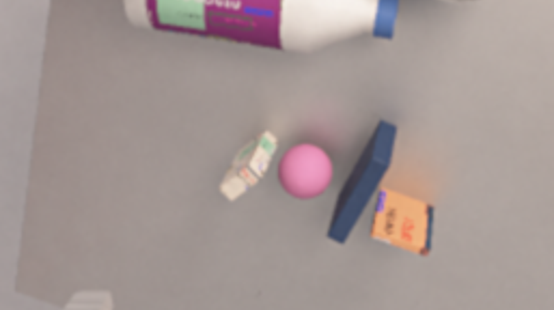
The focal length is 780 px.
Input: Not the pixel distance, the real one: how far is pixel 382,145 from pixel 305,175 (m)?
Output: 0.065 m.
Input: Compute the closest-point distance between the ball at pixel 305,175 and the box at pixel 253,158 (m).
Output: 0.008 m.
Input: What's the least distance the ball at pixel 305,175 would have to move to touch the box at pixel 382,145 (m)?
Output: 0.014 m.
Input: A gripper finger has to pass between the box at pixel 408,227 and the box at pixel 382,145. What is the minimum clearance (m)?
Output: 0.014 m.
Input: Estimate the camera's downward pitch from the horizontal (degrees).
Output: 58°.
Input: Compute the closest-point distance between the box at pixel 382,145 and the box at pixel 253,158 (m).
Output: 0.064 m.
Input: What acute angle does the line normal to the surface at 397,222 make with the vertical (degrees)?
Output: 90°.
